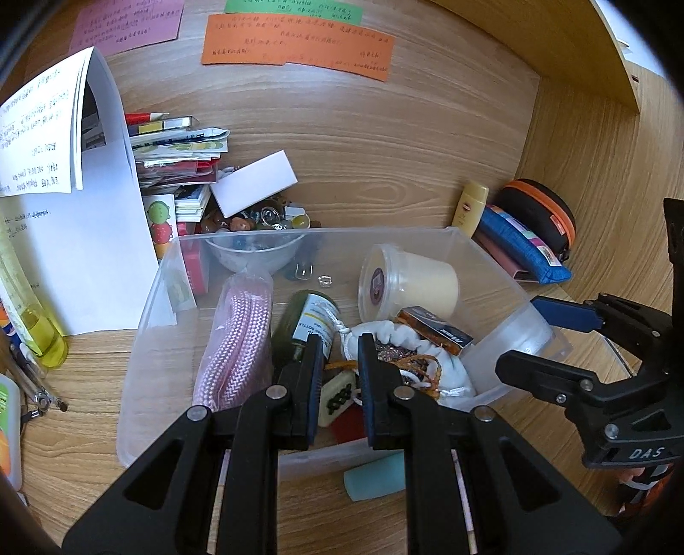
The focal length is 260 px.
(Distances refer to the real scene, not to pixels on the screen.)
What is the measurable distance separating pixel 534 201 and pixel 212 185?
1.392 feet

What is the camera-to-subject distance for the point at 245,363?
10.8 centimetres

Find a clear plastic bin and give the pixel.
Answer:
(145, 342)

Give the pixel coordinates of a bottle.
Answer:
(25, 308)

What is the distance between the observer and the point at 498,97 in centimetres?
28.5

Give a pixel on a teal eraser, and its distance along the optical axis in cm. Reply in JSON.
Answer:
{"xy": [376, 474], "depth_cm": 11.5}

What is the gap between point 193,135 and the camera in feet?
0.519

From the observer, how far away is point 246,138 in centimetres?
23.3

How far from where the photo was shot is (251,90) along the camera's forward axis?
0.665ft

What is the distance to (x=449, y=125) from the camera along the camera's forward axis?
11.84 inches

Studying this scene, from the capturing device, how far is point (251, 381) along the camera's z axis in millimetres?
107

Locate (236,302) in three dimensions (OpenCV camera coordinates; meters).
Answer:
(-0.054, 0.014, 0.128)

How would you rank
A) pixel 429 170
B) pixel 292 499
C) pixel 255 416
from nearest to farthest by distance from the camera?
pixel 255 416 < pixel 292 499 < pixel 429 170

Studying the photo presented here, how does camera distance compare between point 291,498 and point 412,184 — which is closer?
point 291,498

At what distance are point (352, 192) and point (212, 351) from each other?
0.870ft

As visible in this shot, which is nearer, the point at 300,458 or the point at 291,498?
the point at 300,458

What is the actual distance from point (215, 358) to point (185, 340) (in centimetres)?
7.8

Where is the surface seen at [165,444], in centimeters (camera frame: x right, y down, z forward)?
(-4.8, 4.6, 4.9)

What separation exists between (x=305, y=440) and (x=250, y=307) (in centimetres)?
7.9

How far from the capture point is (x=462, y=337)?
0.141 metres
